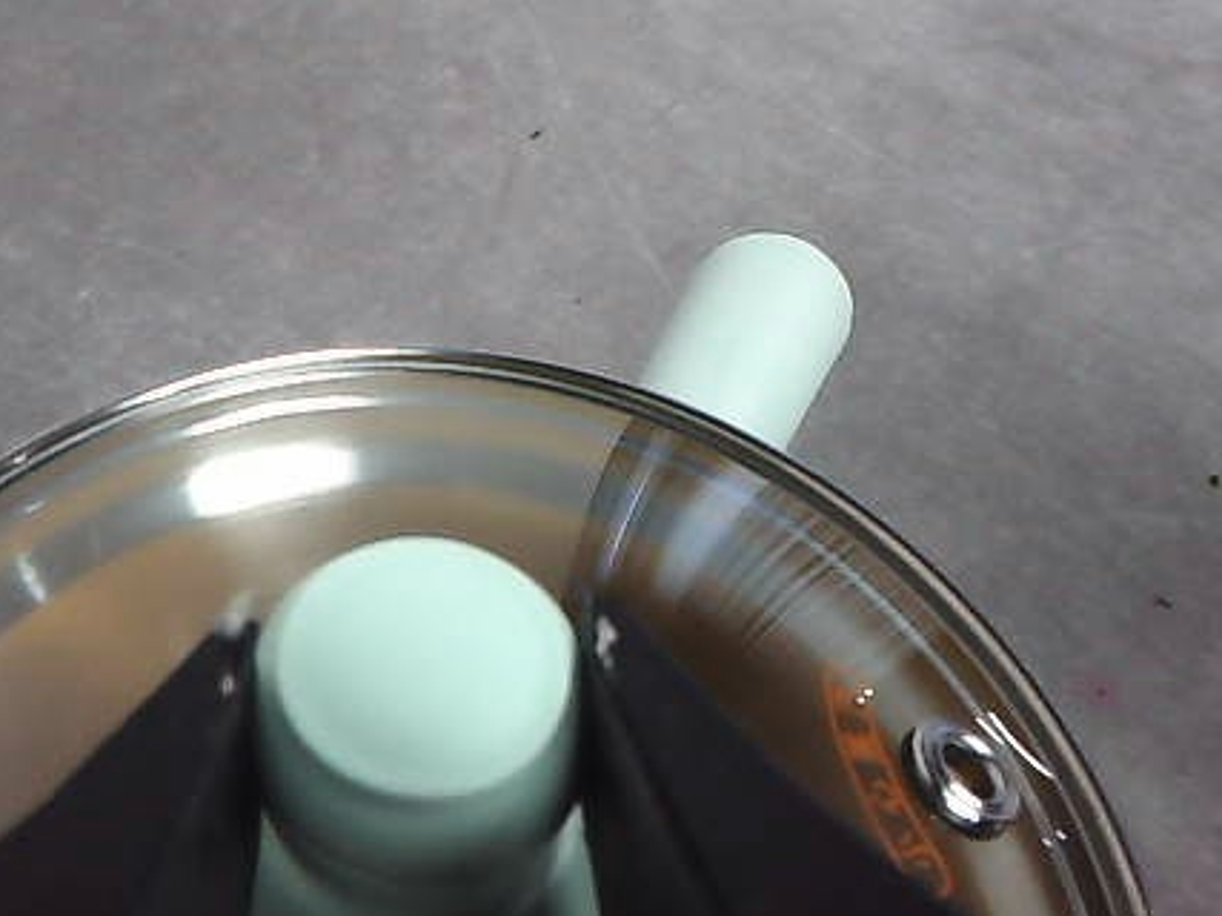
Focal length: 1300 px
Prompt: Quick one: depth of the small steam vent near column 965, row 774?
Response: 15.5 centimeters.

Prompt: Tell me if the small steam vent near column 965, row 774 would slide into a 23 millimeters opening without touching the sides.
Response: Yes.

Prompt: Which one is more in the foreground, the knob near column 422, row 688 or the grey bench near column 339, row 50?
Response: The knob.

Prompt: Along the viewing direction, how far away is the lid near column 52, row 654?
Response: 16.8 centimeters.

